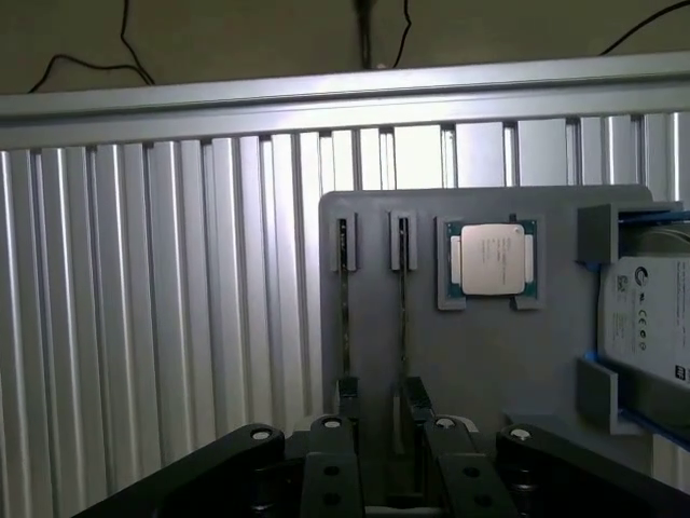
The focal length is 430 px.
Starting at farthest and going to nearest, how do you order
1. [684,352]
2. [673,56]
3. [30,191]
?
[30,191]
[673,56]
[684,352]

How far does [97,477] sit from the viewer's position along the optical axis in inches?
11.60

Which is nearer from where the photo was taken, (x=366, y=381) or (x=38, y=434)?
(x=366, y=381)

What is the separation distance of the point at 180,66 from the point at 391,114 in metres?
1.06

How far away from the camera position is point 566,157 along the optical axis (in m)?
0.27

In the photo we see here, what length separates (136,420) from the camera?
0.29 meters

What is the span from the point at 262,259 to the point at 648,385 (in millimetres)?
230

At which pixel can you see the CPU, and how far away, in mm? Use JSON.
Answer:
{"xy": [493, 260], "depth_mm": 252}

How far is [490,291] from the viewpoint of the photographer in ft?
0.83

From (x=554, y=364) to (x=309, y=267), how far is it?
16.7cm

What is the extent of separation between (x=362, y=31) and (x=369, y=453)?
0.51m

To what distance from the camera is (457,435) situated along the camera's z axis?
0.10 m

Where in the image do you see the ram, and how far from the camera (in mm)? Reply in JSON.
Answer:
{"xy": [402, 313], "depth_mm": 268}

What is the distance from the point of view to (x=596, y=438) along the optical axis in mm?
266

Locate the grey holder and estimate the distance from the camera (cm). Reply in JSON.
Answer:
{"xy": [486, 366], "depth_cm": 26.8}

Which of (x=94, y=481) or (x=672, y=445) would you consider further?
(x=94, y=481)

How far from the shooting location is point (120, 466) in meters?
0.29

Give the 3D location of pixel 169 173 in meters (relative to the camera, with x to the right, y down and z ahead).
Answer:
(-0.118, -0.061, 0.286)

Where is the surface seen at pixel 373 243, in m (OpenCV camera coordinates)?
(0.019, -0.013, 0.269)

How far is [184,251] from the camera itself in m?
0.29
